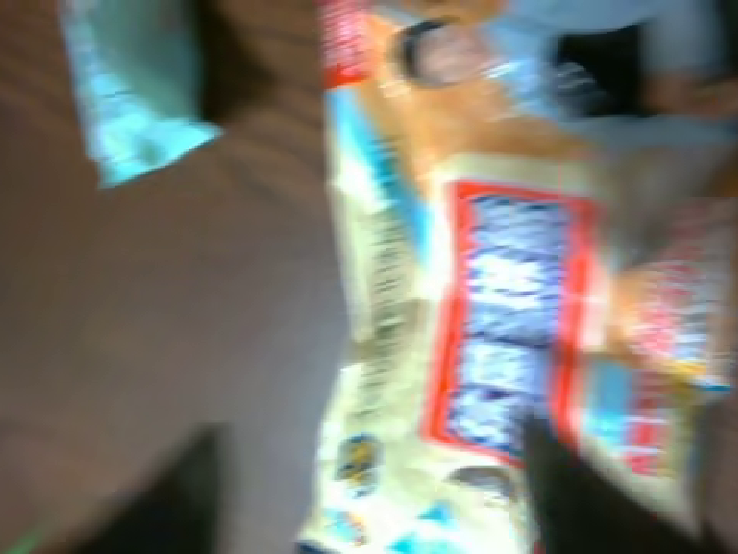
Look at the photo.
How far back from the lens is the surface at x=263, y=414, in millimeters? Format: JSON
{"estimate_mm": 233}
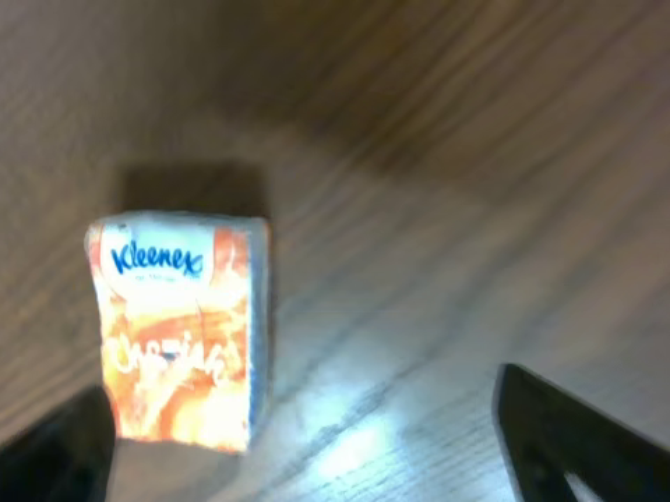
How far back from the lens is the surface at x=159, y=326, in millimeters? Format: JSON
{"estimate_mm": 132}
